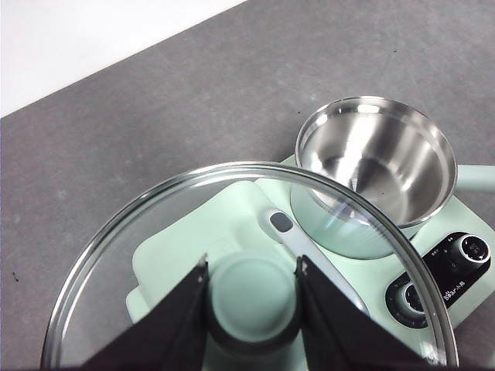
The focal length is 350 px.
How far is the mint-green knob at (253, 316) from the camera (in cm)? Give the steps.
True size ≈ 3.0 cm
Edge pixels: (253, 250), (253, 355)
Apparent size = 355 - 250 = 105 px
Distance = focal length * true size / apparent size = 350 * 3.0 / 105 = 10.0 cm
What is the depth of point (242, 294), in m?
0.103
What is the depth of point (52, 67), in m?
0.567
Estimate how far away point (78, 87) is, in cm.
60.4
